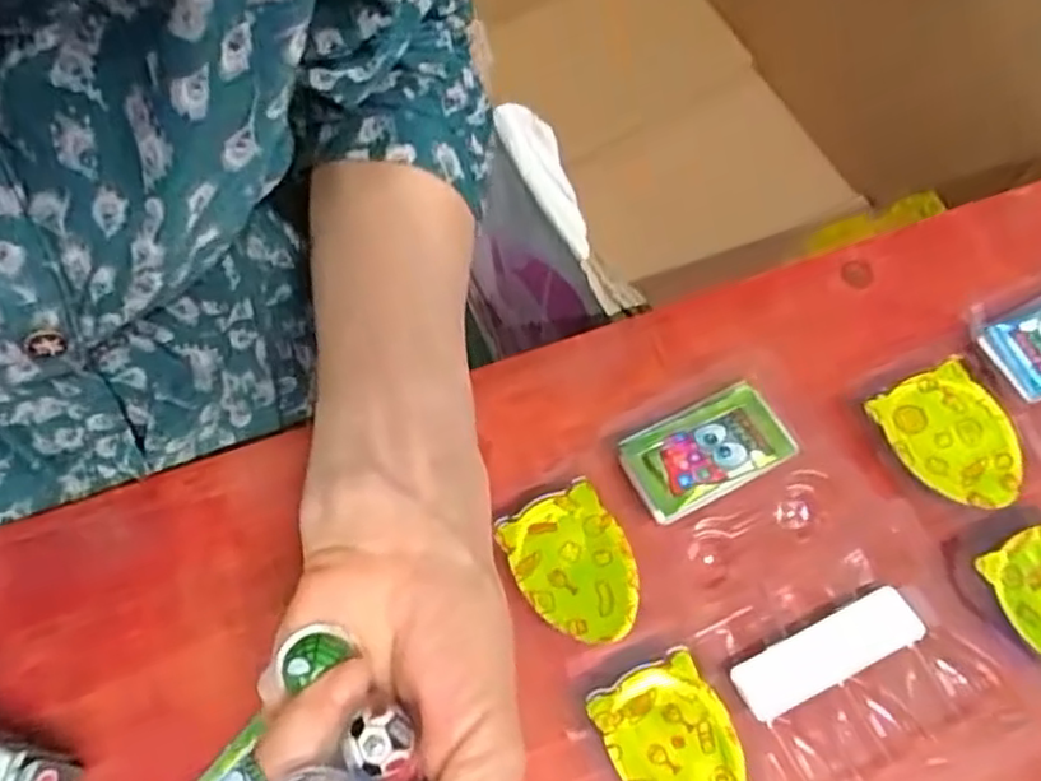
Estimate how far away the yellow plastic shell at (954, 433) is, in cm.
29.5
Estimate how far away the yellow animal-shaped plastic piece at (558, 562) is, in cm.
28.7
